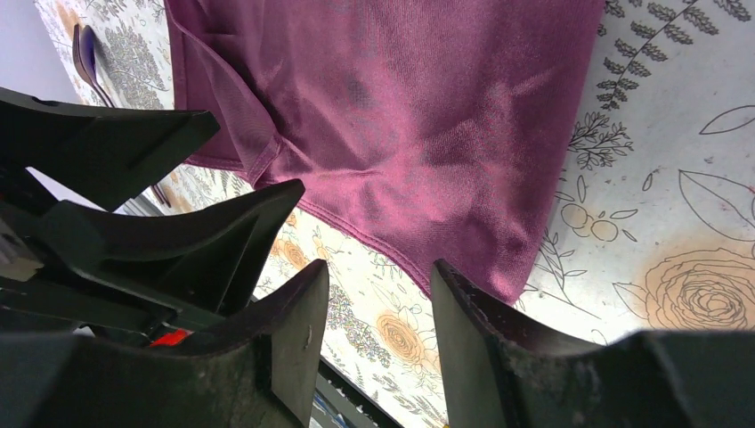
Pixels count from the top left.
The arm's lateral step to align the jaws with the cloth at pixel [397, 102] is 0.3 in to the right.
For the fingertips to be even with the cloth at pixel [397, 102], the arm must advance 2.2 in.
